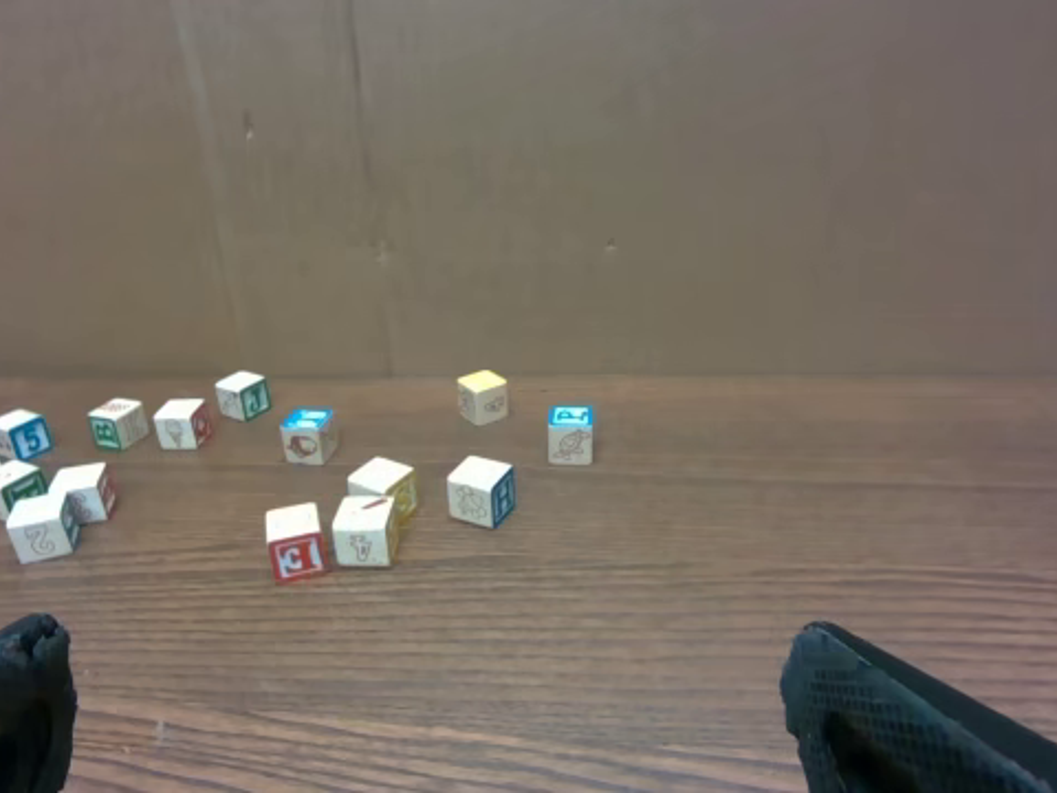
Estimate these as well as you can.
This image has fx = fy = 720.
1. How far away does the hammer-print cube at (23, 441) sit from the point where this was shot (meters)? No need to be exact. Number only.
0.54
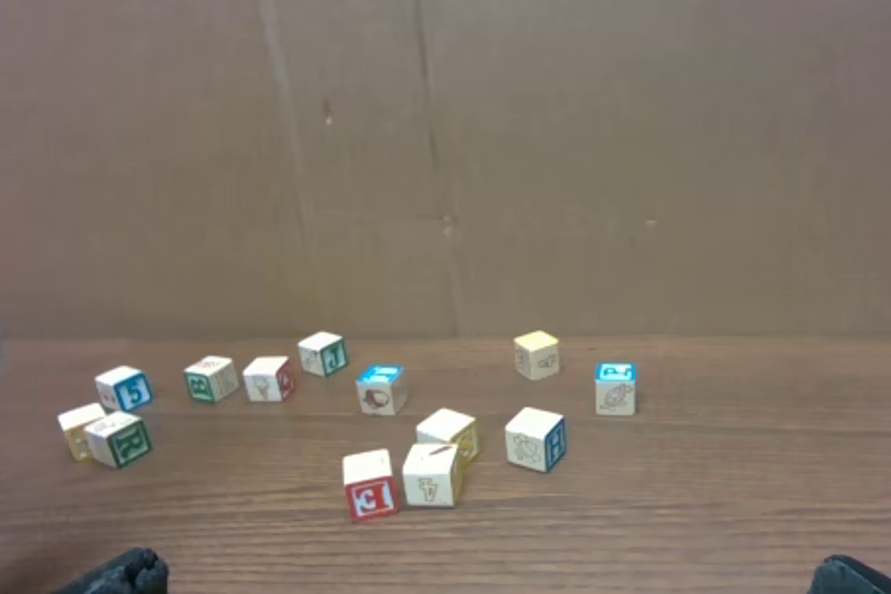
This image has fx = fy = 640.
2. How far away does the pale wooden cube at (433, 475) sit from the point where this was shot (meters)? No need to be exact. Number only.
0.40
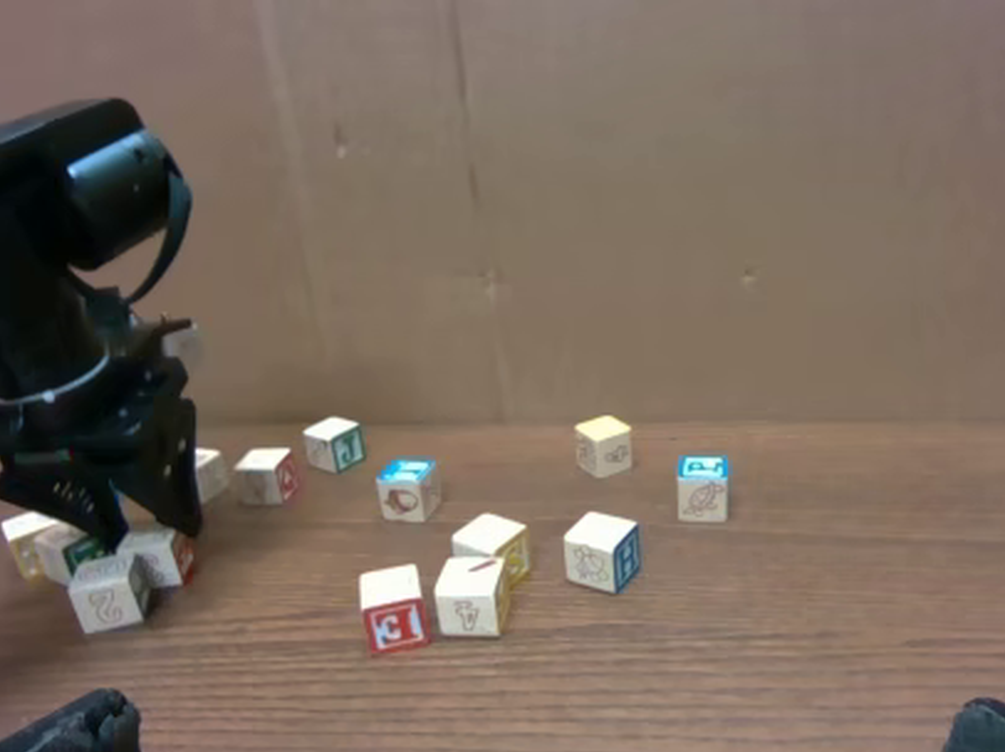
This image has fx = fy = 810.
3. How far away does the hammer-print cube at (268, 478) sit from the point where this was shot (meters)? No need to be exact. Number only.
0.55
